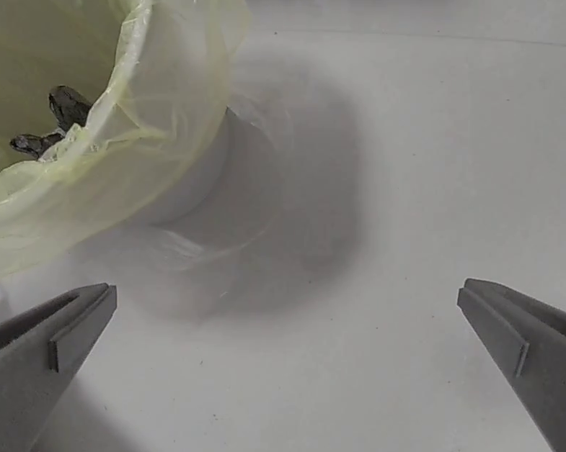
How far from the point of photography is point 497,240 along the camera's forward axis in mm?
357

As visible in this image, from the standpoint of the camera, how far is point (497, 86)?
1.189 feet

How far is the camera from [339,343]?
14.75 inches

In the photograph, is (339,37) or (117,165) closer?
(117,165)

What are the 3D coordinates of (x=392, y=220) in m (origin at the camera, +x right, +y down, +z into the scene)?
(0.109, -0.003, 0.373)

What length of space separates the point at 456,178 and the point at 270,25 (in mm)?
279

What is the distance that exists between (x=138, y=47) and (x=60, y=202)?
90 millimetres

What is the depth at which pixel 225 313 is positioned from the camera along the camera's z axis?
0.391 metres

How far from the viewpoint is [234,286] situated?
392 millimetres

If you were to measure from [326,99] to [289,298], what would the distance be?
212 mm

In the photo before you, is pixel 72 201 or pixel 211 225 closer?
pixel 72 201

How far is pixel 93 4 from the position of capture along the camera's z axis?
238 mm

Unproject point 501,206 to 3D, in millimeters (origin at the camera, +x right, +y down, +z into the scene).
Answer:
(223, -9, 358)

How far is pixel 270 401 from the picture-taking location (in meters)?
0.380

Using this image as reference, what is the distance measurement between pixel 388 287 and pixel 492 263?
0.352 ft

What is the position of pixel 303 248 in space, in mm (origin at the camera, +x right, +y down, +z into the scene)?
(21, 23, 385)

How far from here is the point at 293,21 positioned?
400 millimetres

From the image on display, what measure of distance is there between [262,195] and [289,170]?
1.51 inches

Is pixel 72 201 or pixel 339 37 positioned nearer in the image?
pixel 72 201

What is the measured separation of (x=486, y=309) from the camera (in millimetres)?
92

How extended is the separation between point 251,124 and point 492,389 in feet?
1.222
